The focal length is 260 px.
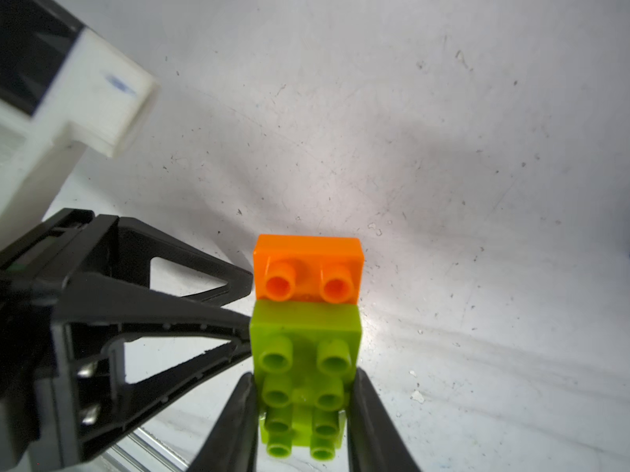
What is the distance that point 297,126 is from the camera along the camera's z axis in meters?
0.147

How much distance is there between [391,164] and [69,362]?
151mm

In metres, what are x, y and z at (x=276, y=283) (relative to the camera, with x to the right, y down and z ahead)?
(-0.012, 0.014, 0.081)

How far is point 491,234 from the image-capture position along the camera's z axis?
0.140 meters

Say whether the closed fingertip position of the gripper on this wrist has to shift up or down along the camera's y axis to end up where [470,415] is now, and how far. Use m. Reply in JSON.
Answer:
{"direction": "down", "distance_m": 0.050}

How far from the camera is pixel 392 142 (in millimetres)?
140

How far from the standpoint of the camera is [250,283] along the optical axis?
0.169m

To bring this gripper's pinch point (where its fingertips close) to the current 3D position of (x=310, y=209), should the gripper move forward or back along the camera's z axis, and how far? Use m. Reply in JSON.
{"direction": "forward", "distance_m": 0.061}

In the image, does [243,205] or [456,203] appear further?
[243,205]

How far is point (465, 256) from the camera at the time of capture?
145mm

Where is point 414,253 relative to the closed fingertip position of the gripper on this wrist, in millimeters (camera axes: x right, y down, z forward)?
(58, -42, 54)

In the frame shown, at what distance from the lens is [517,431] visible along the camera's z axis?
159 mm

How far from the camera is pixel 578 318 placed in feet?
0.459

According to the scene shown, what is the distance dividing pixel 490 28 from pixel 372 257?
114 mm

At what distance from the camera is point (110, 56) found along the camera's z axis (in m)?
0.080

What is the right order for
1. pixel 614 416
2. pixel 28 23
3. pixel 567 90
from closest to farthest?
pixel 28 23 < pixel 567 90 < pixel 614 416

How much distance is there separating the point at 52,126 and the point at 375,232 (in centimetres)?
13.9

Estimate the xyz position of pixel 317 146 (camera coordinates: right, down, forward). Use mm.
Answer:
(1, -46, 148)

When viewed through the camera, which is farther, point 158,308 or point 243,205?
point 243,205

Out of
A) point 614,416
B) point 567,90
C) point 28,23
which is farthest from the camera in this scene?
point 614,416

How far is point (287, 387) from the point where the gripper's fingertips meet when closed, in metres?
0.016

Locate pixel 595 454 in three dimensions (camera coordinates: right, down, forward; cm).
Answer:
(15.5, 11.3, 15.3)

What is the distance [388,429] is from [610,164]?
14.8cm

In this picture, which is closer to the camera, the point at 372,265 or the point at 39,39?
the point at 39,39

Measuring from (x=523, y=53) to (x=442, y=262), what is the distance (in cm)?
9.6

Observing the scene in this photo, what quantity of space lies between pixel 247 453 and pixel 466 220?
0.135 metres

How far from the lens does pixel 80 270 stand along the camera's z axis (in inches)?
3.80
